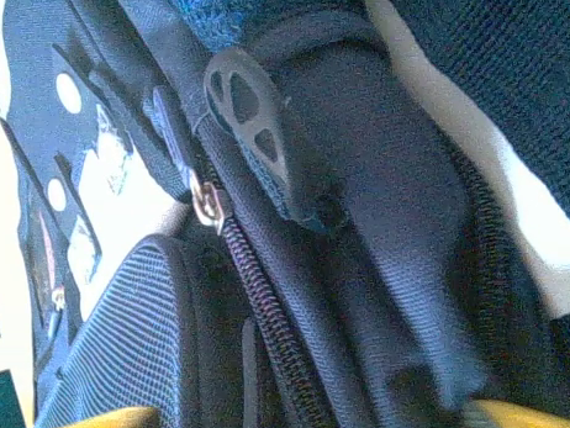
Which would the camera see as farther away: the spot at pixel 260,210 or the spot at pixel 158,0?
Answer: Farther: the spot at pixel 158,0
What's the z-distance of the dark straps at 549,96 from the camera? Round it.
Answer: About 0.08 meters.
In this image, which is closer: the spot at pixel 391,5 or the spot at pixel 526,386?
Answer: Closer: the spot at pixel 526,386
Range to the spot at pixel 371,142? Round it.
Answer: Close to 0.09 meters.
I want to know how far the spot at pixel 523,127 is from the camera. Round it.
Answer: The spot at pixel 523,127 sits about 0.09 meters away.
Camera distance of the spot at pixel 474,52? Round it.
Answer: Looks like 0.09 meters.
